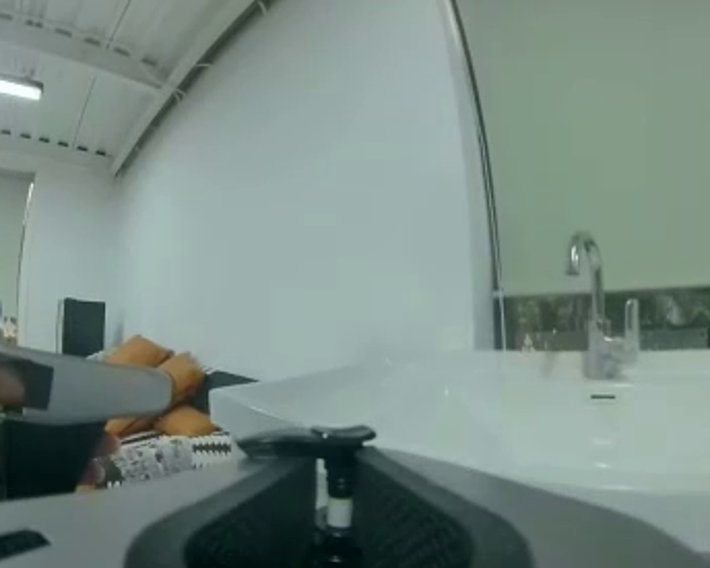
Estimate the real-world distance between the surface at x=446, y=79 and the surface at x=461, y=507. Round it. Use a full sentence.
The 3D distance between the surface at x=446, y=79 and the surface at x=461, y=507 comes to 98 centimeters.

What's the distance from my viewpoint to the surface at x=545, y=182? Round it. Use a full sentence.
By my estimate, the surface at x=545, y=182 is 76 centimeters from the camera.

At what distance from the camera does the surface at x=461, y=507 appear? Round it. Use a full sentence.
From the lens, the surface at x=461, y=507 is about 6 centimeters away.

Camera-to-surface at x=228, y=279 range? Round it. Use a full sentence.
The estimated depth of the surface at x=228, y=279 from the camera is 134 centimeters.

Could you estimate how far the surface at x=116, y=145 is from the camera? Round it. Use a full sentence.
The distance between the lens and the surface at x=116, y=145 is 284 centimeters.

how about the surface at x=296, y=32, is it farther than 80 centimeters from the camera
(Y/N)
Y

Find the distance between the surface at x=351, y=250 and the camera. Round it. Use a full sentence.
The surface at x=351, y=250 has a depth from the camera of 92 centimeters.

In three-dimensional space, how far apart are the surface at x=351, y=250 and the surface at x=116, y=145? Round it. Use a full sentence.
The segment joining the surface at x=351, y=250 and the surface at x=116, y=145 has a length of 362 centimeters.

